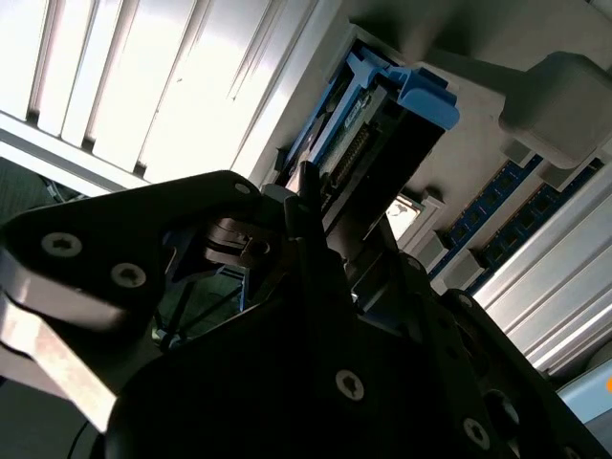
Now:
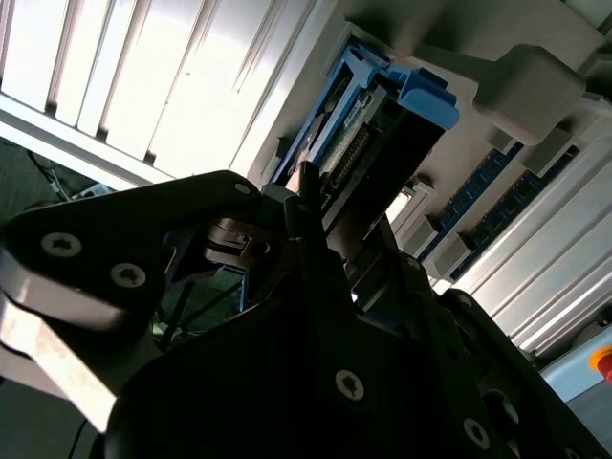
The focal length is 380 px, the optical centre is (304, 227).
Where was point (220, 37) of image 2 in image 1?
[215, 38]
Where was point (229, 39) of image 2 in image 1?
[225, 40]
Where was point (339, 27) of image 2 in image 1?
[343, 30]
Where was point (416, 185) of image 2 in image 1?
[425, 199]
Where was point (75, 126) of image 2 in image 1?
[58, 136]
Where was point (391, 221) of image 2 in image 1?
[398, 237]
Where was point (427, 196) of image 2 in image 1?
[437, 210]
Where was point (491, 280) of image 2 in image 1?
[503, 298]
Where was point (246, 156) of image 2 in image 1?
[244, 163]
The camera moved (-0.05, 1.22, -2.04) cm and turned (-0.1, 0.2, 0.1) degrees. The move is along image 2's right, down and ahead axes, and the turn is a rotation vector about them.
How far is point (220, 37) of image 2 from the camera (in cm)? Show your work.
In image 1: (215, 38)
Lens distortion: small
With the camera's turn undone = (215, 38) rotated by (0.1, -0.2, -0.1) degrees = (213, 37)
Shift in x = 213 - 220 = -7 px, too small to triangulate
Depth ≈ 26.3 cm
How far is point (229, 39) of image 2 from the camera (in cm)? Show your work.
In image 1: (225, 40)
Lens distortion: small
With the camera's turn undone = (225, 40) rotated by (0.1, -0.2, -0.1) degrees = (223, 39)
Shift in x = 223 - 229 = -6 px, too small to triangulate
Depth ≈ 26.3 cm
